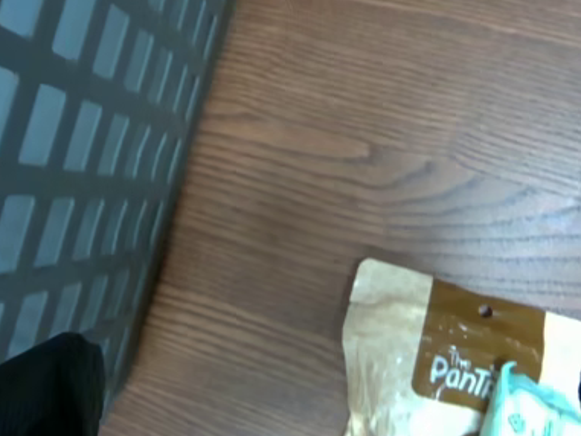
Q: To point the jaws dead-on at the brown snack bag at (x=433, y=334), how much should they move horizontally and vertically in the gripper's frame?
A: It's 0.056 meters right and 0.122 meters down.
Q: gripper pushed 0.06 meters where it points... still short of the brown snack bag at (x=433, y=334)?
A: Yes
